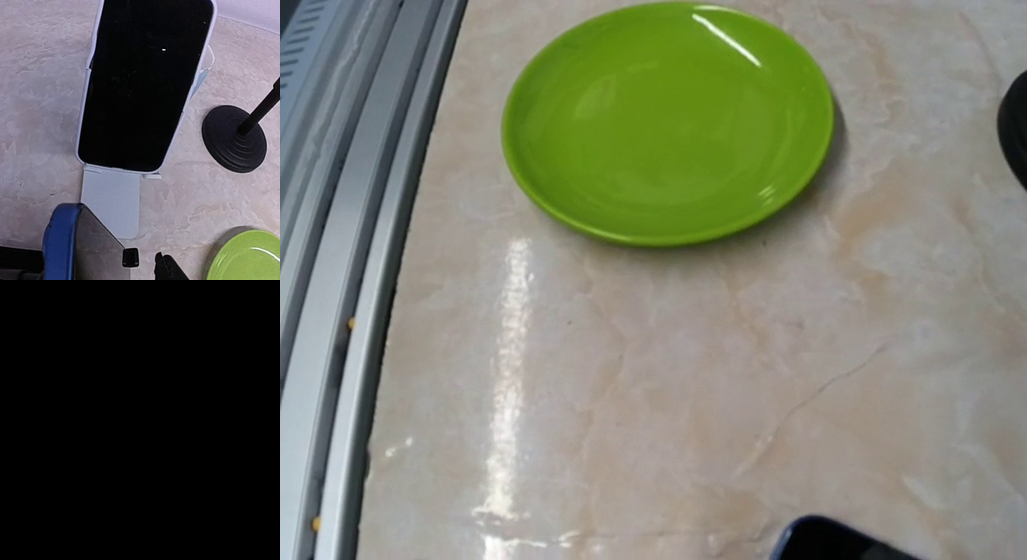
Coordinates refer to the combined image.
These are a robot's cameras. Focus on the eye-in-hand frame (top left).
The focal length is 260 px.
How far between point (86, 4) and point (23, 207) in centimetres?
42.4

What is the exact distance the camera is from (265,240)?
29.7cm

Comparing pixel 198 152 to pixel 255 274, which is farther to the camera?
pixel 198 152

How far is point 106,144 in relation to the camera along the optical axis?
0.199 m

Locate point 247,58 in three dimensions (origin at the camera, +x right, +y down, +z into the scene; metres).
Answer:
(0.238, -0.174, 0.519)

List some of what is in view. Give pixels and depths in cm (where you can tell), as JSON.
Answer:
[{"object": "white stand", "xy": [109, 208], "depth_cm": 27.9}, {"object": "black stand", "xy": [9, 277]}, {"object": "blue-cased phone", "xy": [65, 263], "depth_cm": 5.8}]

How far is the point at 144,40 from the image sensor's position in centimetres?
15.7

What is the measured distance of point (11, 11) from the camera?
428 mm

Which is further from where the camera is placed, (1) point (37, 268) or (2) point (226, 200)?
(2) point (226, 200)

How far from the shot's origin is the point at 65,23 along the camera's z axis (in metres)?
0.438

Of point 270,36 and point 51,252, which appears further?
point 270,36

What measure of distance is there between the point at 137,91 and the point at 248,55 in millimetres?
454

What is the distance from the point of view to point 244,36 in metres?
0.573

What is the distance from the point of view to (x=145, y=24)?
15.1 cm

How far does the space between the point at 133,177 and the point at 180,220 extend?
0.076 meters

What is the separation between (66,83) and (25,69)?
7.3 cm

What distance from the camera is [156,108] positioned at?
0.610 feet

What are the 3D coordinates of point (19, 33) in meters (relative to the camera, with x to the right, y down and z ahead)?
(-0.210, -0.191, 0.398)
